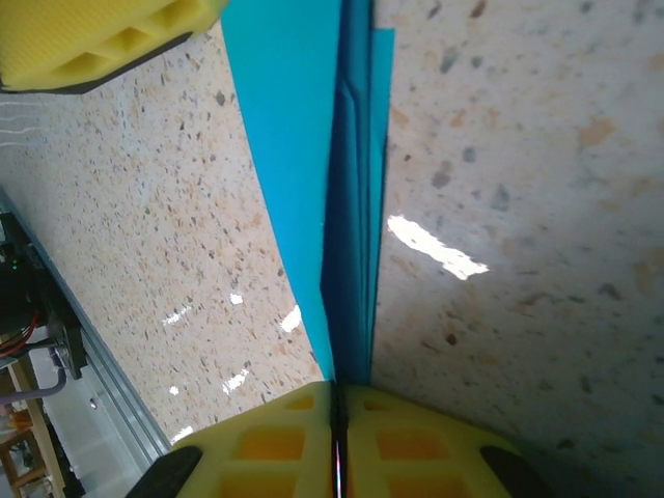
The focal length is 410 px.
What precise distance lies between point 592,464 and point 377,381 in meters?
0.04

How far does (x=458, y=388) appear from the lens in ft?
0.23

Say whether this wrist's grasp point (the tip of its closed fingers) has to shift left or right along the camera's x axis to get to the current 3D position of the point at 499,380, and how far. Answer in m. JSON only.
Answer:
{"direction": "right", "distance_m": 0.025}

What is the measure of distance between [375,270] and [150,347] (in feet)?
0.52

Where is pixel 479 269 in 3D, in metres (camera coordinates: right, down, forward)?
(0.023, 0.002, 0.063)

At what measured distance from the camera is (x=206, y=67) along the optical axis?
100 mm

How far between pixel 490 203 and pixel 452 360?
0.094 ft

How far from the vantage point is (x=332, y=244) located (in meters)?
0.08

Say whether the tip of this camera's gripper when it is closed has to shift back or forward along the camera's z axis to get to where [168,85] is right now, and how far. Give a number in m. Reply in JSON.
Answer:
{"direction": "forward", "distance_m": 0.023}

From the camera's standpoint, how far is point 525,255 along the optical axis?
57mm

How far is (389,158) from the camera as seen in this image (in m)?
0.07

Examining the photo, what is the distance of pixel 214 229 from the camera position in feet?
0.39

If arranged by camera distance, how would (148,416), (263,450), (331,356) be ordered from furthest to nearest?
(148,416) > (331,356) > (263,450)

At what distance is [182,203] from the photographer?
0.13 metres

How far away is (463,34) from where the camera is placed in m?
0.06

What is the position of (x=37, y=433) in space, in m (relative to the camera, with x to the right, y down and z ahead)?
(-1.018, 0.620, 1.383)

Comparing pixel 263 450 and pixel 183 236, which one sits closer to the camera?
pixel 263 450

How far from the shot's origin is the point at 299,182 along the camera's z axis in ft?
0.27

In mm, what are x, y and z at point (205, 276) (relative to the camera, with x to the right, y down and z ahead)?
(-41, 8, 131)

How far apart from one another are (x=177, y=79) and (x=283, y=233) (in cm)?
5.7

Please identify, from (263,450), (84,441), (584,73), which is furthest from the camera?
(84,441)

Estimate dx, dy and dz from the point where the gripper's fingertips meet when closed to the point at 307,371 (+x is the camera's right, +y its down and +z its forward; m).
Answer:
(-0.008, -0.004, 0.011)

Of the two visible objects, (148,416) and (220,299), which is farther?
(148,416)

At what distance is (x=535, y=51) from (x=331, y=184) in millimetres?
39

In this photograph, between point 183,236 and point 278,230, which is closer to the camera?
point 278,230

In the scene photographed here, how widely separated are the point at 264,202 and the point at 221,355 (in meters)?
0.07

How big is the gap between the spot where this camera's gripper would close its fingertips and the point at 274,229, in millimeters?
43
